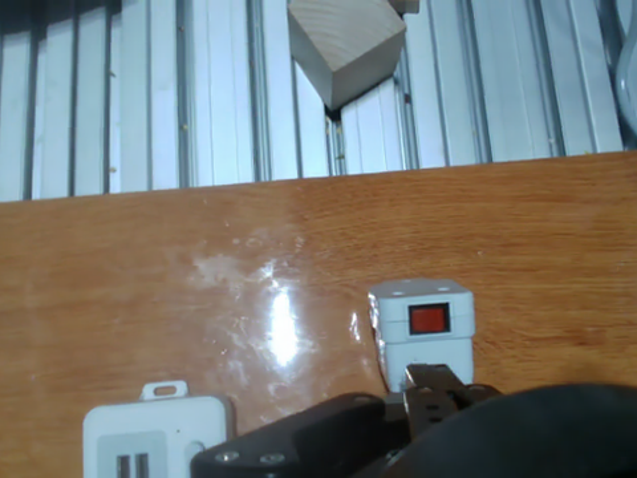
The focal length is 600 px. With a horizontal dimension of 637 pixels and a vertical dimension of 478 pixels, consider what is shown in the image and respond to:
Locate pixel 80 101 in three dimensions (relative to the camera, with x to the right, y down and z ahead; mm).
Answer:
(-147, -85, 375)

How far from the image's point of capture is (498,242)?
35.3 centimetres

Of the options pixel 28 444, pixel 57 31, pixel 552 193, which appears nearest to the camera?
pixel 28 444

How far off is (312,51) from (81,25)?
158 millimetres

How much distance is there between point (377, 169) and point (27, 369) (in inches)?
9.03

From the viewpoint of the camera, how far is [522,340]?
33.9 centimetres

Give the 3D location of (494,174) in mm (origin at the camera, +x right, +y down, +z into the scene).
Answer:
(106, -39, 362)

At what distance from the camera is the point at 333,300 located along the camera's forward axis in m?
0.344

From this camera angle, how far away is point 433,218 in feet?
1.168

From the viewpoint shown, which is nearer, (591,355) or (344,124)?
(591,355)

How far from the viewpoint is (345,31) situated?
0.331 metres

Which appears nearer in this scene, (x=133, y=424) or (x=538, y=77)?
(x=133, y=424)

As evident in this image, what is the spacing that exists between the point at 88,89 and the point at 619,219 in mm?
333

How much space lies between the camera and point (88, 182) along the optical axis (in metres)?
0.363

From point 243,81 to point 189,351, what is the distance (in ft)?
0.554

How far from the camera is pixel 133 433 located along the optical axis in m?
0.296

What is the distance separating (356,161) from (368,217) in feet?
0.120

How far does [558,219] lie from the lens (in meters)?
0.356

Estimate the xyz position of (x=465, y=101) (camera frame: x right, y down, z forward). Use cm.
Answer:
(9.2, -8.6, 37.6)

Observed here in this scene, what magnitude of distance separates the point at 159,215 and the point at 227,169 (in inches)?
1.92

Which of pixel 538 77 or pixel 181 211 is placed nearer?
pixel 181 211

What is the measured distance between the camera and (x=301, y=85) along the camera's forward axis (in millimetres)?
378

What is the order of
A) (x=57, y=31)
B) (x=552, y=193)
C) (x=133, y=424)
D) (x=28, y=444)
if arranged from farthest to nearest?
(x=57, y=31)
(x=552, y=193)
(x=28, y=444)
(x=133, y=424)
